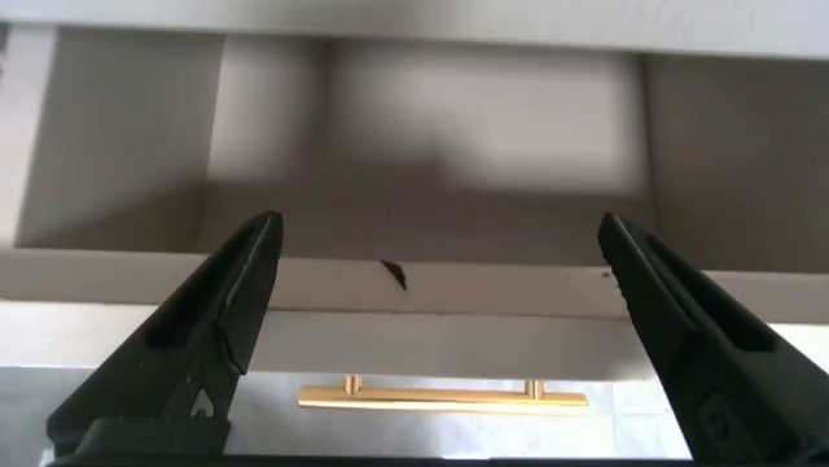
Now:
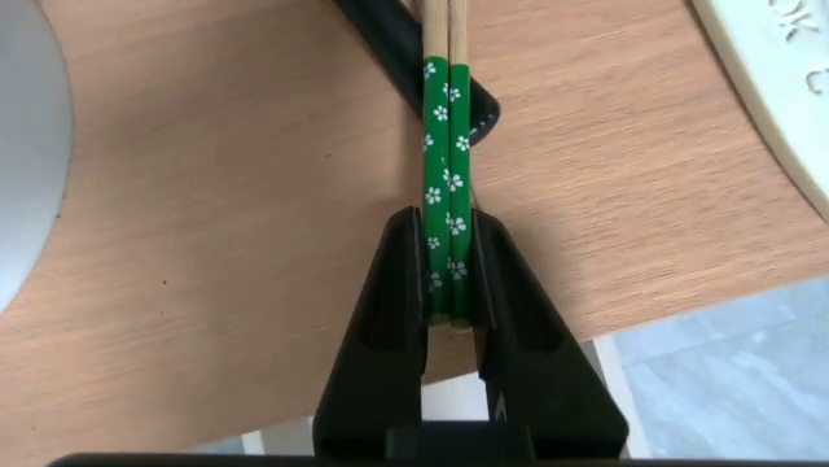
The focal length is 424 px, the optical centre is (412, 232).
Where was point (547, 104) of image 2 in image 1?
out of view
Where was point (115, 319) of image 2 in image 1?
out of view
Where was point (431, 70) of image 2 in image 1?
out of view
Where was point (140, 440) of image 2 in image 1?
out of view
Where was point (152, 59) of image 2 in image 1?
out of view
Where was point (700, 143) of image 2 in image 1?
out of view
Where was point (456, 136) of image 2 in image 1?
out of view
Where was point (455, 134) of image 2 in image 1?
out of view
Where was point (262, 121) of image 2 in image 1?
out of view
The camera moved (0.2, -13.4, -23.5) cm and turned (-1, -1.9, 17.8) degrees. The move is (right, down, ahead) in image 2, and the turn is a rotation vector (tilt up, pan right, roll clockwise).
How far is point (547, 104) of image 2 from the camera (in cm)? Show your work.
Same point in image 1: out of view, so can't triangulate
Depth ~ 13.3 cm
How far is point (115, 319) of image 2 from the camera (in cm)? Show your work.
Same point in image 1: out of view, so can't triangulate
Depth ~ 13.0 cm
